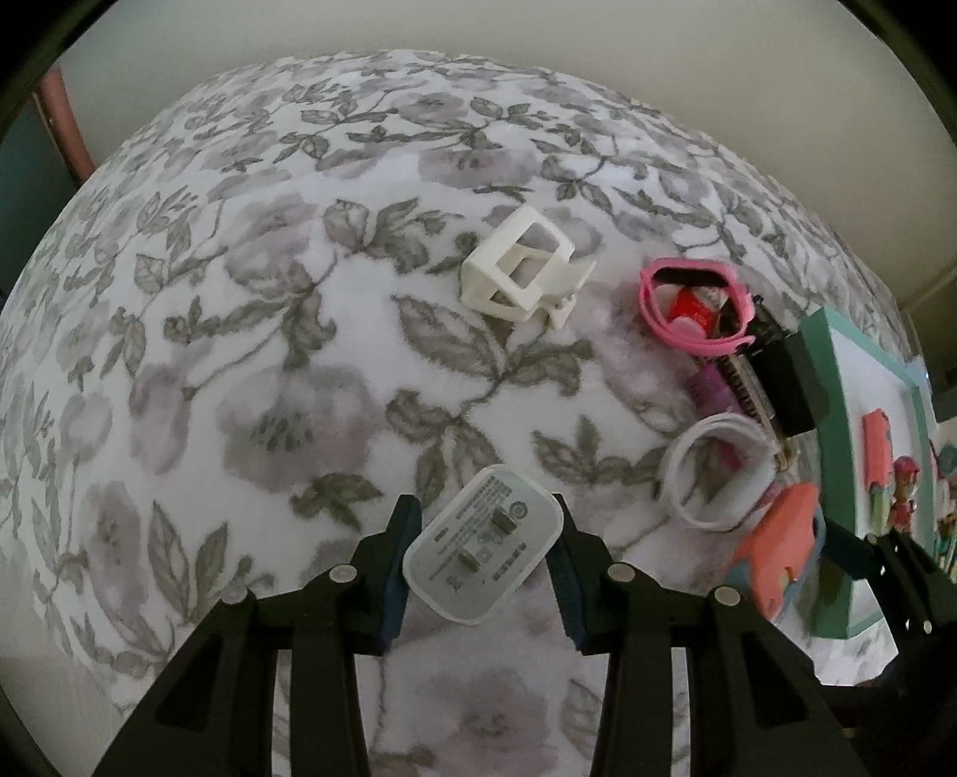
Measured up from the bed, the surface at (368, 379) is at 0.0 cm.
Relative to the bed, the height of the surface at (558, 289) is 2.1 cm.
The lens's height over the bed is 14.2 cm.
